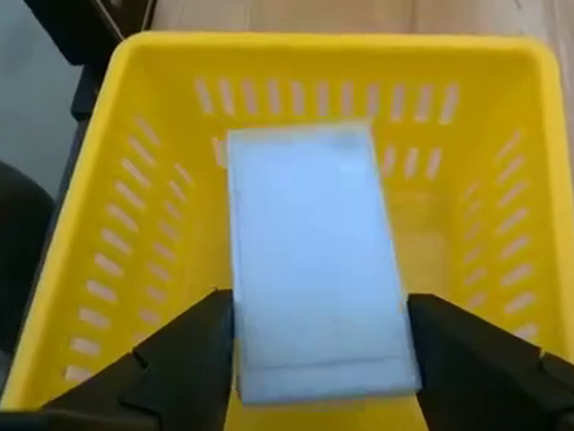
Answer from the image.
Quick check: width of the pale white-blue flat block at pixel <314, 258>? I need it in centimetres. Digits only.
3.3
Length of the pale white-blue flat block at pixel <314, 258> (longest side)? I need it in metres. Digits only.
0.059
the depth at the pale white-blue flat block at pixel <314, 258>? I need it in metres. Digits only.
0.101
